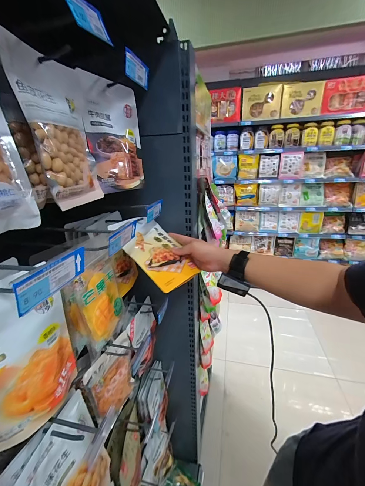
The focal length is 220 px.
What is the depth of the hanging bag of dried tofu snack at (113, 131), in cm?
48.6
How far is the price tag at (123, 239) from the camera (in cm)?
40.7
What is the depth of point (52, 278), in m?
0.25
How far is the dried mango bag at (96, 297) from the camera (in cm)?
46.4
